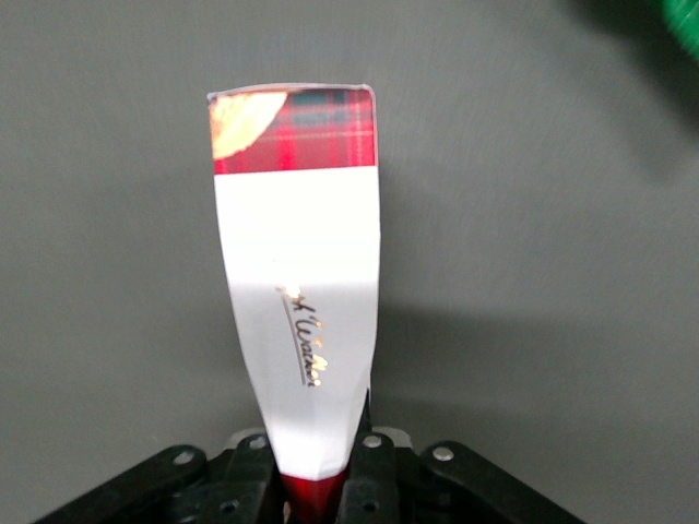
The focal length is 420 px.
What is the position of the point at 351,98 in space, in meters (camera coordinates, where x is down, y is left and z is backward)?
(-0.038, 0.000, -0.095)

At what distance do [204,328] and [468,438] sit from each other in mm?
138

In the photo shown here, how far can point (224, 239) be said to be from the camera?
0.102 m

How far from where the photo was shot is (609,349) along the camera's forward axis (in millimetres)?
195

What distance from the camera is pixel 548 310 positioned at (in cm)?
19.5

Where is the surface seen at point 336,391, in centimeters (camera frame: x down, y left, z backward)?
(3.1, 0.4, -10.7)

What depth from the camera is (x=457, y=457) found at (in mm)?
105

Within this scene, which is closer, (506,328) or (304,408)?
(304,408)

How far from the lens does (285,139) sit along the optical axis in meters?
0.097

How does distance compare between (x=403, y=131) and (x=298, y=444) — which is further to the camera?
(x=403, y=131)

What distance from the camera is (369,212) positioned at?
3.92 inches

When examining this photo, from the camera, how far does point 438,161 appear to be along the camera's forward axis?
0.191 m

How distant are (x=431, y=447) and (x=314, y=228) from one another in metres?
0.066

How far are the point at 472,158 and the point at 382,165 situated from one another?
0.040 metres

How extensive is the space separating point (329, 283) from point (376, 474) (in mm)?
45

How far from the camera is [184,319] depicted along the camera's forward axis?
0.207 m

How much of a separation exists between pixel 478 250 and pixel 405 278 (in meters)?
0.036

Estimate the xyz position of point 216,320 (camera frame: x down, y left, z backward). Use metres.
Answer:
(0.026, 0.066, -0.206)

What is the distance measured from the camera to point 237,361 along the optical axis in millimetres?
207

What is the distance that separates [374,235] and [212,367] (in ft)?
0.467
